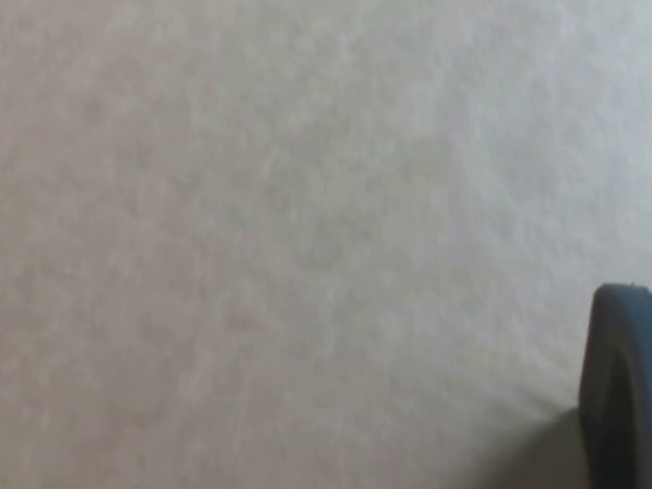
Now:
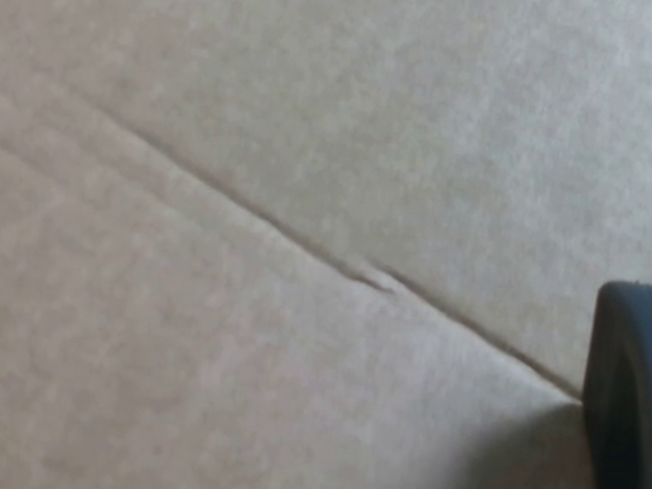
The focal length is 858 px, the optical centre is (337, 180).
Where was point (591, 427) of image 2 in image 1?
on the gripper
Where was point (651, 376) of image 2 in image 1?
on the gripper
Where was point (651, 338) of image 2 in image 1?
on the gripper
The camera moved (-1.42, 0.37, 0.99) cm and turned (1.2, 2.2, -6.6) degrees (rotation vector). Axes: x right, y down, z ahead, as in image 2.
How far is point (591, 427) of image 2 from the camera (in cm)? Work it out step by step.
In image 1: it moves with the camera, so can't triangulate
Estimated depth: about 11.7 cm
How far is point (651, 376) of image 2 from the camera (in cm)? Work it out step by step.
In image 1: it moves with the camera, so can't triangulate
Estimated depth: about 9.3 cm
